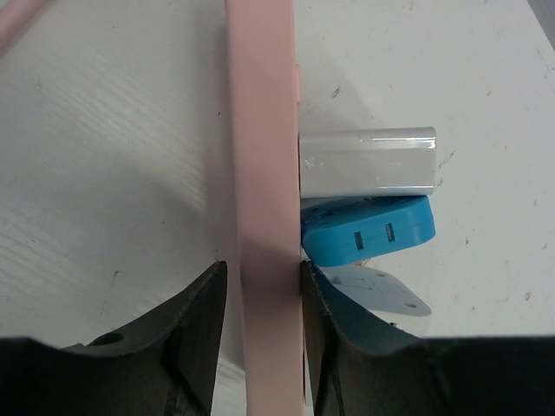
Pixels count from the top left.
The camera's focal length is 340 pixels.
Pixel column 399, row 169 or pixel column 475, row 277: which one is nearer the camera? pixel column 399, row 169
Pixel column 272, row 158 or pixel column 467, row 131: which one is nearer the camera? pixel column 272, row 158
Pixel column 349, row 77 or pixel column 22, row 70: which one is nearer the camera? pixel column 22, row 70
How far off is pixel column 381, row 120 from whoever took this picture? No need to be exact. 21 cm
